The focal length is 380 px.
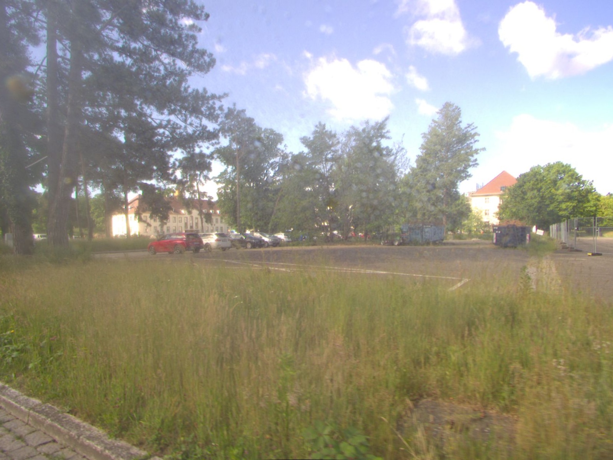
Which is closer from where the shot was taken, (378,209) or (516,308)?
(516,308)

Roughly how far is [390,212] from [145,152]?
70.4 ft

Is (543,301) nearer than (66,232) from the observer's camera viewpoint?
Yes

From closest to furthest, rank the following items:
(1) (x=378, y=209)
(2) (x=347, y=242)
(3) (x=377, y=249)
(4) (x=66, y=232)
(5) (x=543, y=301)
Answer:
(5) (x=543, y=301), (4) (x=66, y=232), (3) (x=377, y=249), (1) (x=378, y=209), (2) (x=347, y=242)

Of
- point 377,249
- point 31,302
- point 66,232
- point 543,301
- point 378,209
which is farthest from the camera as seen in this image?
point 378,209

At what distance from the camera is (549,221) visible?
71.9m

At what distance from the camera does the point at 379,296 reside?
5.66 m

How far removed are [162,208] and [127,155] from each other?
77.5ft

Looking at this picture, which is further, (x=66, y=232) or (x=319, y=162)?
(x=319, y=162)

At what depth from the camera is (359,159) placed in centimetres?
3108

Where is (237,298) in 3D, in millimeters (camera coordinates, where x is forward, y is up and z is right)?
(5737, -1013, -1058)

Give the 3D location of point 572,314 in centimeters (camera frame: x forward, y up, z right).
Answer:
(495, -107, 347)

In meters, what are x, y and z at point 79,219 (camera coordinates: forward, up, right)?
(66.26, 1.79, -40.38)

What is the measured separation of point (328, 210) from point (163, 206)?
2255cm

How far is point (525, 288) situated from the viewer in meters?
5.61

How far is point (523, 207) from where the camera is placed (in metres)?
66.9

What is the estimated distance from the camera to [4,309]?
512 cm

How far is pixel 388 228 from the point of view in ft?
105

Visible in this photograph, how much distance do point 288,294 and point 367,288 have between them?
1303mm

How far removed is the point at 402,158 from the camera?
30366 millimetres

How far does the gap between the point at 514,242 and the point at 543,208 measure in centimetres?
4919

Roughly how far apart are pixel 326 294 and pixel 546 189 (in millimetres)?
74716

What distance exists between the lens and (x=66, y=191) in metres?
15.9
